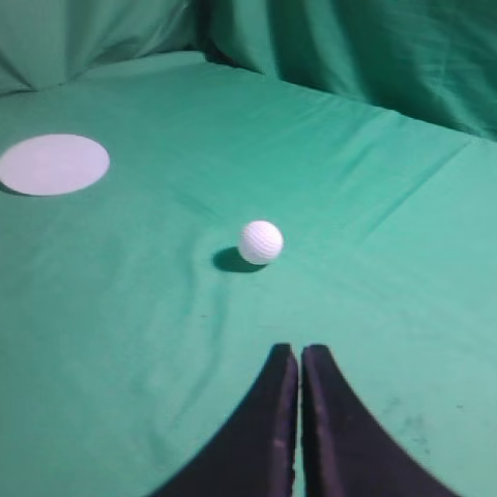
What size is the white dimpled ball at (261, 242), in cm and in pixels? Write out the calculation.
Actual span ≈ 3.8 cm
Endpoints: (254, 263), (268, 223)
Span in the image = √((268 − 254)² + (263 − 223)²) = 42 px
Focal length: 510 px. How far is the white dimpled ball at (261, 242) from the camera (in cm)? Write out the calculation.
Depth = focal length × actual span ÷ span in the image = 510 × 3.8 ÷ 42 = 46.1 cm
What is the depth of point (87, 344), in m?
0.396
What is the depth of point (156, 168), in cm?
62.1
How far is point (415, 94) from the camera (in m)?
0.763
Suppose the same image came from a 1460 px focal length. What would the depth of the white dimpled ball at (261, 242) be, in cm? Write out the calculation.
Depth = focal length × actual span ÷ span in the image = 1460 × 3.8 ÷ 42 = 132.1 cm
